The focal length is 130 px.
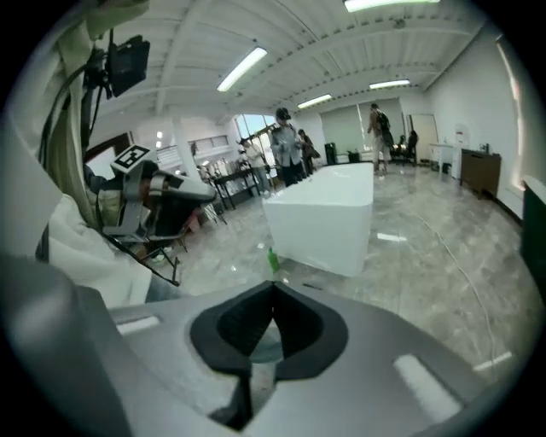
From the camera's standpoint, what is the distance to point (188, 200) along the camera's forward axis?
0.527 ft

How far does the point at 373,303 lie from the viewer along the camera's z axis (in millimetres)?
556

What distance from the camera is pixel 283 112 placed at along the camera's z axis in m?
1.415

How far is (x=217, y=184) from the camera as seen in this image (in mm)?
2934
